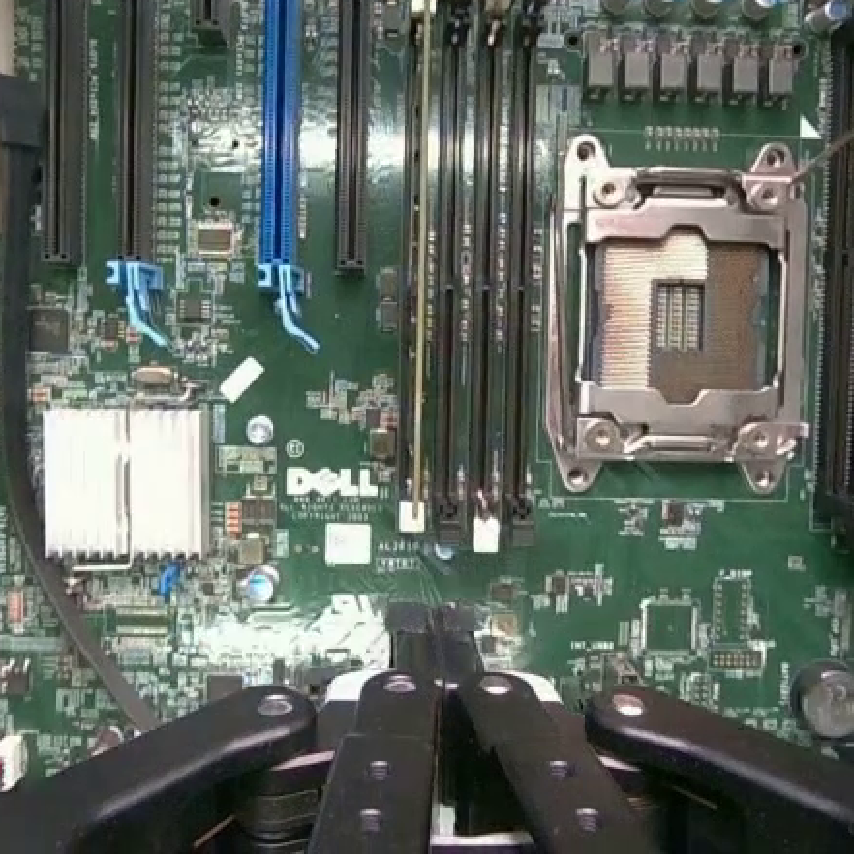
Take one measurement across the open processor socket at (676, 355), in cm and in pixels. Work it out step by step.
Actual span ≈ 8.4 cm
Edges: (676, 169), (676, 461)
Span in the image = 461 − 169 = 292 px
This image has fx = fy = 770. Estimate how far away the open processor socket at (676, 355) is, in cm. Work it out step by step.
Distance = focal length × actual span ÷ span in the image = 770 × 8.4 ÷ 292 = 22.2 cm
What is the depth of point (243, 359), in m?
0.222
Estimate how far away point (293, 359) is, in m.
0.223
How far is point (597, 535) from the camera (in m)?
0.227
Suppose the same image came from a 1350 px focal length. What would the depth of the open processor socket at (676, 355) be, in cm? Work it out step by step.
Distance = focal length × actual span ÷ span in the image = 1350 × 8.4 ÷ 292 = 38.8 cm
